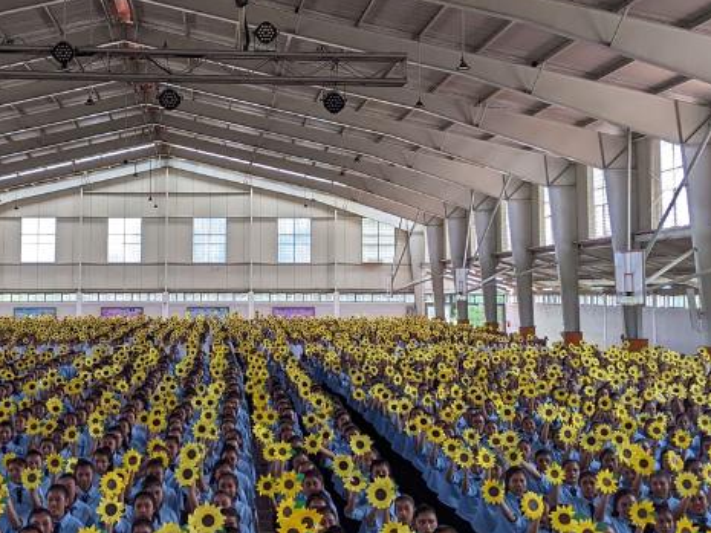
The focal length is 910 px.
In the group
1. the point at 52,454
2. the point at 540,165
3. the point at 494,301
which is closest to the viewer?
the point at 52,454

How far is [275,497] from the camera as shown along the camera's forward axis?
10474mm

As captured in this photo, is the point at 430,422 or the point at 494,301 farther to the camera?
the point at 494,301

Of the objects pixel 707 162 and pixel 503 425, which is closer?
pixel 503 425

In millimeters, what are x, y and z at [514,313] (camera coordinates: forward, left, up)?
(59271, -10200, -3030)

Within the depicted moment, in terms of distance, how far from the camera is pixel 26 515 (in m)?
9.55

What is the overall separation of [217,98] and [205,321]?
15377 millimetres

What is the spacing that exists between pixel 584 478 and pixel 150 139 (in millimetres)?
41734

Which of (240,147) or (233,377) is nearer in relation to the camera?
(233,377)

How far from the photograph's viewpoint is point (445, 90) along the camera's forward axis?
2833 cm

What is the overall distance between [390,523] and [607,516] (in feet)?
11.7

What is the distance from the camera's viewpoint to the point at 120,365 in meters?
22.7

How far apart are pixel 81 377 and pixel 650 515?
43.3 feet

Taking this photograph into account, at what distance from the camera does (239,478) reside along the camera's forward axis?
10648mm

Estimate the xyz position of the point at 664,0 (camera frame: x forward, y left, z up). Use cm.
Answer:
(1772, -595, 514)

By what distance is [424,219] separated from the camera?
178 ft

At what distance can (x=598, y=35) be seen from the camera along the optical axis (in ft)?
59.6

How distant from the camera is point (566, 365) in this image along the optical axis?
909 inches

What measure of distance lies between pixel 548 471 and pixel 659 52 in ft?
37.7

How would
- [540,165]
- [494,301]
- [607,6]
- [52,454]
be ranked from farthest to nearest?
[494,301] → [540,165] → [607,6] → [52,454]

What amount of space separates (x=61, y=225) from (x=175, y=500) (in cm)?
5231

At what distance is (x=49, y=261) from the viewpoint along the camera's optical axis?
58.9 m

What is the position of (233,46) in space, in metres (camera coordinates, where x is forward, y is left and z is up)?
(27.97, 3.80, 6.83)
